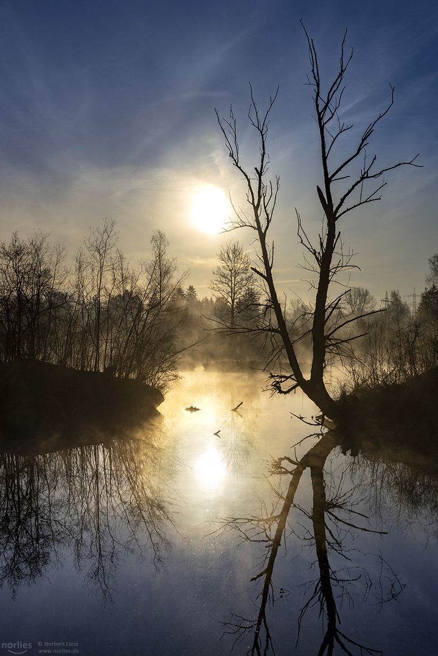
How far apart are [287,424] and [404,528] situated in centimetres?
590

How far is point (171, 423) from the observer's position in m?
11.3

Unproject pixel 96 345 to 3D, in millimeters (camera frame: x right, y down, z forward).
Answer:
(-3501, 495, 13180)

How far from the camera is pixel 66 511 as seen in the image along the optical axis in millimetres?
5520

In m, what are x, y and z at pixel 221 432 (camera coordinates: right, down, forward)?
(0.06, 2.25, 9.96)

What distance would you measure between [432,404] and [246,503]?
220 inches

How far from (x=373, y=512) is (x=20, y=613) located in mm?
3801

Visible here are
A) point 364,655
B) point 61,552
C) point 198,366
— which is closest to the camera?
point 364,655

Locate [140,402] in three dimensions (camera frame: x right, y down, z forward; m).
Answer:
(-2.22, 2.10, 13.01)

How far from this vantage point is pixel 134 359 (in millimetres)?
13812

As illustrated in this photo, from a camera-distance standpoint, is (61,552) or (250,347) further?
(250,347)

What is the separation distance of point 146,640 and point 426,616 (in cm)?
199

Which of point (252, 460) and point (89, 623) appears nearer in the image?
point (89, 623)

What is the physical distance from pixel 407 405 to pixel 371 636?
23.7 feet

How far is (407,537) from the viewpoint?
4676 mm

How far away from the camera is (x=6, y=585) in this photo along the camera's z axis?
388 centimetres

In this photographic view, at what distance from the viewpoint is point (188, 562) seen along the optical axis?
13.8 ft

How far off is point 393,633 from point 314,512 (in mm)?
2135

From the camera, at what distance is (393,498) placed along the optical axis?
5.86m

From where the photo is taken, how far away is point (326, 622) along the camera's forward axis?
10.6ft

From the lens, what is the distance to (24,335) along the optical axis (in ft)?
43.0

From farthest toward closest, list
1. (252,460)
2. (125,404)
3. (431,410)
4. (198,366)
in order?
(198,366) → (125,404) → (431,410) → (252,460)

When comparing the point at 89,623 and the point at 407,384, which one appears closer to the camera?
the point at 89,623
